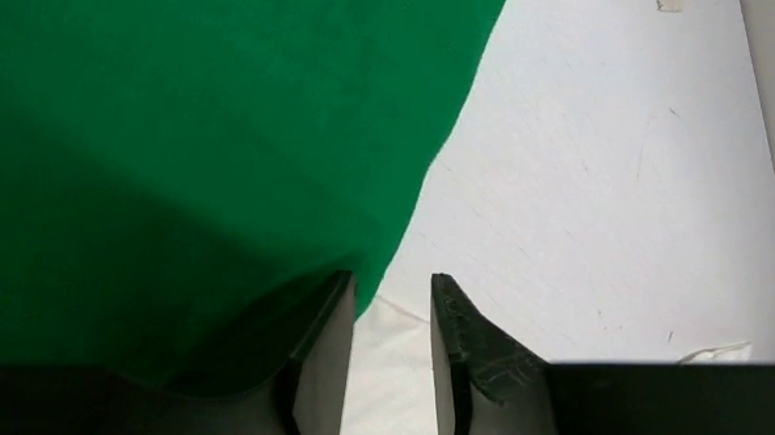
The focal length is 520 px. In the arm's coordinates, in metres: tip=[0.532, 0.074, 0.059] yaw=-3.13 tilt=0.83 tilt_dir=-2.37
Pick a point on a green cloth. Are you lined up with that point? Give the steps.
Green cloth: at (197, 104)
Where the gripper would land if it went straight down: (334, 249)
Error right in the image ≈ -0.037 m
Error up in the image ≈ 0.051 m
Image right, in the arm's axes = (cos(yaw), sin(yaw)) = (cos(-3.13), sin(-3.13)) = (-1.000, -0.012)
Image up, in the arm's axes = (-sin(yaw), cos(yaw)) = (0.012, -1.000)
Move = error right × image right + error up × image up = -0.037 × (-1.000, -0.012) + 0.051 × (0.012, -1.000) = (0.038, -0.051) m
New position = tip + move = (0.532, 0.074) + (0.038, -0.051) = (0.570, 0.023) m
Distance to move = √(0.038² + (-0.051)²) = 0.064 m
Lined up (within 0.02 m)? 0.064 ≥ 0.02, so no
